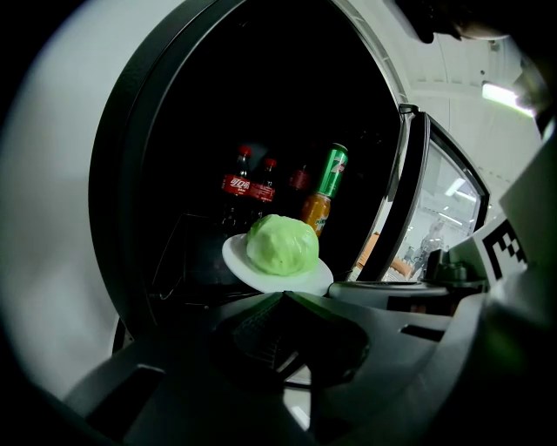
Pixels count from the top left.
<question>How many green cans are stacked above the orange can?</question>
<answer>There is one green can on top of the orange one.</answer>
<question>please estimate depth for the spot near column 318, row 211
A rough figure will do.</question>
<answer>26 centimeters</answer>
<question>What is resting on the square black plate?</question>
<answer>The plate is round and white; a cabbage-like green ball is on it.</answer>
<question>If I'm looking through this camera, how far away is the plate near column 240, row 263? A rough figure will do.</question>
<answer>14 centimeters</answer>
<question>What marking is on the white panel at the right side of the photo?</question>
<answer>A black-and-white checkered square marker</answer>
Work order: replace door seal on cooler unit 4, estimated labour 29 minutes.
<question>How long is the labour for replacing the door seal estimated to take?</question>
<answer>The labour is estimated at 29 minutes.</answer>
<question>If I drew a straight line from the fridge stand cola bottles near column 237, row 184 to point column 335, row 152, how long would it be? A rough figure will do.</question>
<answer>21 centimeters</answer>
